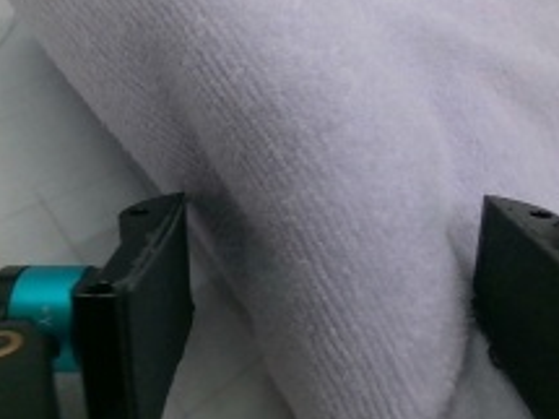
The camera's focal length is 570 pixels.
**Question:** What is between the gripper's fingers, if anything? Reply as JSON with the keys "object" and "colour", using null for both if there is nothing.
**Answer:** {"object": "towel", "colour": "pale lavender-grey"}

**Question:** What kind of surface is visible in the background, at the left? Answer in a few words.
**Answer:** A pale grey tiled surface

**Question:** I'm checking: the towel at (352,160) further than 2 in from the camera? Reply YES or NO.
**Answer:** YES

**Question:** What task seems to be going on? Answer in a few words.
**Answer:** Handling a towel or cloth

